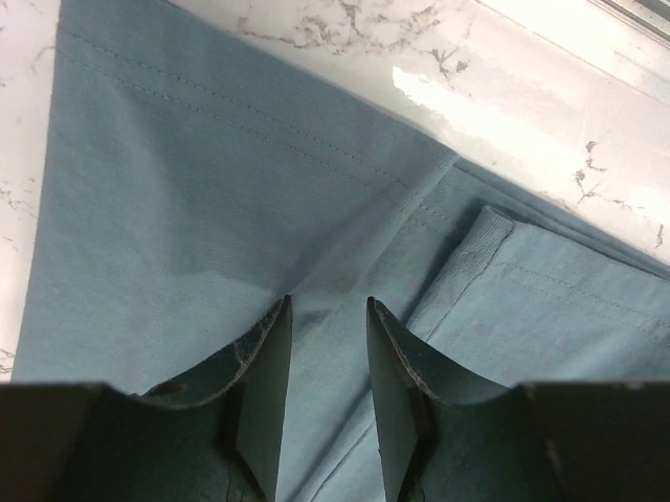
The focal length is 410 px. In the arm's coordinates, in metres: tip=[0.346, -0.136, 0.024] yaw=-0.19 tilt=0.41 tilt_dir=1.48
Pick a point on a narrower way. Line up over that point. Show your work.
Narrower way: pixel (328, 305)
Where the gripper would land: (329, 294)
Gap right in the picture ≈ 0.000 m
Gap up in the picture ≈ -0.006 m
Picture right, in the arm's axes = (cos(yaw), sin(yaw)) = (cos(-0.19), sin(-0.19)) = (0.982, -0.189)
Picture up, in the arm's axes = (-sin(yaw), cos(yaw)) = (0.189, 0.982)
Move = gap right × picture right + gap up × picture up = 0.000 × (0.982, -0.189) + (-0.006) × (0.189, 0.982) = (-0.001, -0.006) m
Target = tip + move = (0.346, -0.136) + (-0.001, -0.006) = (0.345, -0.142) m
Length of the move = √((-0.001)² + (-0.006)²) = 0.006 m
Lined up already (within 0.02 m)? 0.006 < 0.02, so yes
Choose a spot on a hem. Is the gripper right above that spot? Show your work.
Hem: pixel (262, 136)
Where the gripper would land: (329, 294)
Gap right in the picture ≈ -0.021 m
Gap up in the picture ≈ 0.059 m
Picture right, in the arm's axes = (cos(yaw), sin(yaw)) = (cos(-0.19), sin(-0.19)) = (0.982, -0.189)
Picture up, in the arm's axes = (-sin(yaw), cos(yaw)) = (0.189, 0.982)
Move = gap right × picture right + gap up × picture up = -0.021 × (0.982, -0.189) + 0.059 × (0.189, 0.982) = (-0.009, 0.062) m
Target = tip + move = (0.346, -0.136) + (-0.009, 0.062) = (0.337, -0.074) m
Length of the move = √((-0.009)² + 0.062²) = 0.063 m
Lined up (within 0.02 m)? 0.063 ≥ 0.02, so no
